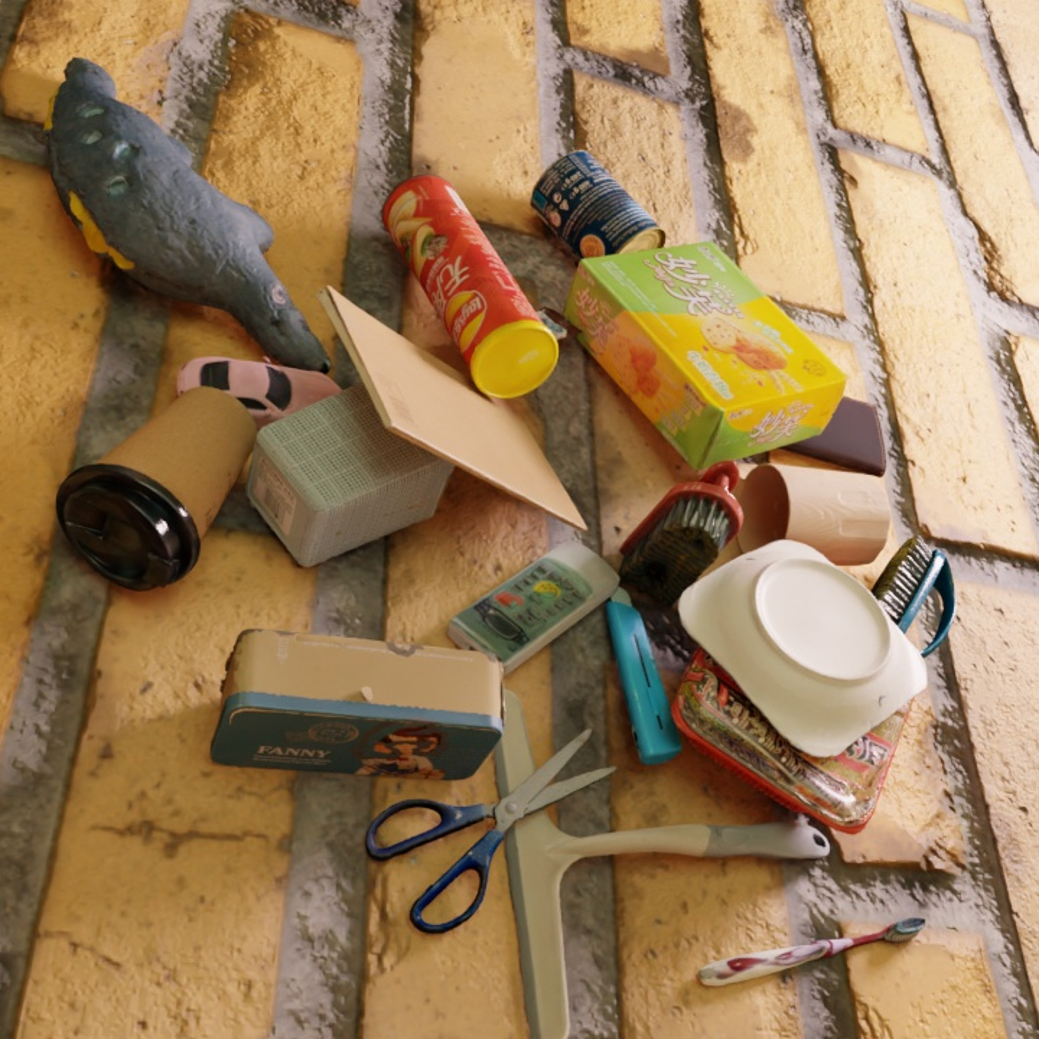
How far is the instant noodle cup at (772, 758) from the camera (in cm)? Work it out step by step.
Edge pixels: (672, 703), (890, 767)
Real size across the line of sight: about 16.8 cm
Size in the image = sqrt((890 - 672)^2 + (767 - 703)^2) = 227 px
Focal length: about 1320 px
Depth = focal length * real size / size in the image = 1320 * 16.8 / 227 = 97.7 cm
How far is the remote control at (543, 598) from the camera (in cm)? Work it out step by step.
Edge pixels: (464, 649), (598, 554)
Real size across the line of sight: about 12.0 cm
Size in the image = sqrt((598 - 464)^2 + (649 - 554)^2) = 164 px
Depth = focal length * real size / size in the image = 1320 * 12.0 / 164 = 96.6 cm
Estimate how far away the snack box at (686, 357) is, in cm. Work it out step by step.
Edge pixels: (614, 253), (792, 444)
Real size across the line of sight: about 22.8 cm
Size in the image = sqrt((792 - 614)^2 + (444 - 253)^2) = 261 px
Depth = focal length * real size / size in the image = 1320 * 22.8 / 261 = 115.3 cm
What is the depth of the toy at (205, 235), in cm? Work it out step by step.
Edge pixels: (50, 109), (329, 371)
Real size across the line of sight: about 29.1 cm
Size in the image = sqrt((329 - 50)^2 + (371 - 109)^2) = 383 px
Depth = focal length * real size / size in the image = 1320 * 29.1 / 383 = 100.3 cm
